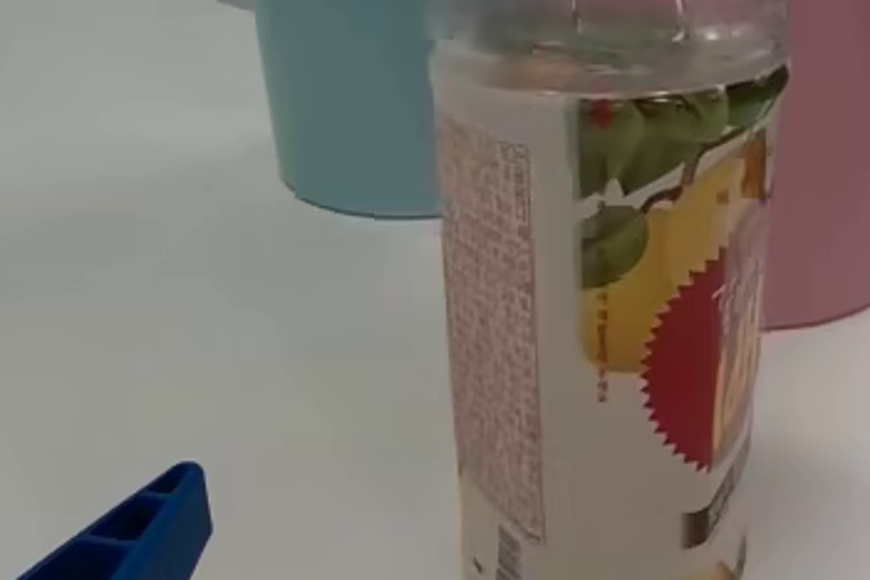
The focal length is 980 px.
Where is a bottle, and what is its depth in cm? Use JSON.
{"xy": [610, 53], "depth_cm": 15.5}
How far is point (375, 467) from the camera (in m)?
0.28
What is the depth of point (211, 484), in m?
0.28
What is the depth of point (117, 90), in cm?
61.4
